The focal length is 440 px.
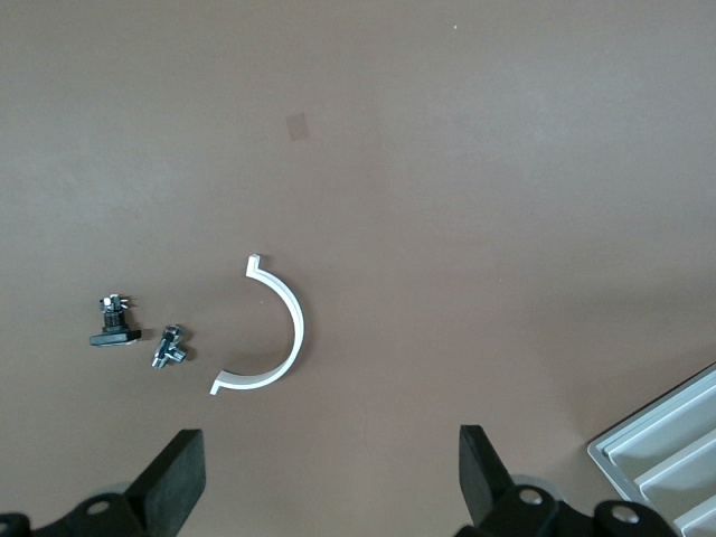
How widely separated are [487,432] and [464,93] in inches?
17.33

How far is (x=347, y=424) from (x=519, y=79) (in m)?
0.489

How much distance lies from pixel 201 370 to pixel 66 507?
1.001ft

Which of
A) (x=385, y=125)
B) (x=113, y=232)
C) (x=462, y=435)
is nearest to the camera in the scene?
(x=462, y=435)

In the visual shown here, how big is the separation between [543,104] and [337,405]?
461 mm

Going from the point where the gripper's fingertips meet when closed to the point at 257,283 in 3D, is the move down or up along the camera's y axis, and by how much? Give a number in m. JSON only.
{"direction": "up", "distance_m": 0.049}

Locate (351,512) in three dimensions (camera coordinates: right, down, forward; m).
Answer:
(-0.014, 0.344, 0.619)

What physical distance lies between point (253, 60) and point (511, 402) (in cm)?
54.4

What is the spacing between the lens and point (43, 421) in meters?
0.609

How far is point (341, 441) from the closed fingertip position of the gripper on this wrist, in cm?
46.8

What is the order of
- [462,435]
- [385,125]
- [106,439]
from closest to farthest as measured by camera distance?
1. [462,435]
2. [385,125]
3. [106,439]

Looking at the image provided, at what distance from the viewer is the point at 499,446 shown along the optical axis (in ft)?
1.945

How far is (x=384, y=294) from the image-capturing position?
0.560 meters

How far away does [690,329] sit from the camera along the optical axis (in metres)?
0.553

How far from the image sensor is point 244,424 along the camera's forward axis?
0.599 meters

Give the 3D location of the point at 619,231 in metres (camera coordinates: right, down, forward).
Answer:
(0.320, -0.053, 0.534)

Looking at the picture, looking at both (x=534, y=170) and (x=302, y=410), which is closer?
(x=534, y=170)

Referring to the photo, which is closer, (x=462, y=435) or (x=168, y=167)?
(x=462, y=435)

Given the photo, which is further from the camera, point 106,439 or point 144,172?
point 106,439

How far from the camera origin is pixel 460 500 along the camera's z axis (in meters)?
0.610

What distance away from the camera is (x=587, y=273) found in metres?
0.546

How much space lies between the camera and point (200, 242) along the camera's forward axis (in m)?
0.556

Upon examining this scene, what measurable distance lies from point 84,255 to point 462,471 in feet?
1.917

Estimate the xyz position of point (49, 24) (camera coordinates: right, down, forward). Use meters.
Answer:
(-0.372, -0.298, 0.514)

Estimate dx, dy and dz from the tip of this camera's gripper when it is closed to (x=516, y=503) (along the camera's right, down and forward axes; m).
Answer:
(0.047, -0.008, -0.062)

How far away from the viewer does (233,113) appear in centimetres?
52.5

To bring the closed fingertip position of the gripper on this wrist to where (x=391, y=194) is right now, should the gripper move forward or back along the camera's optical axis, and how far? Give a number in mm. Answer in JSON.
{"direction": "forward", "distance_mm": 372}
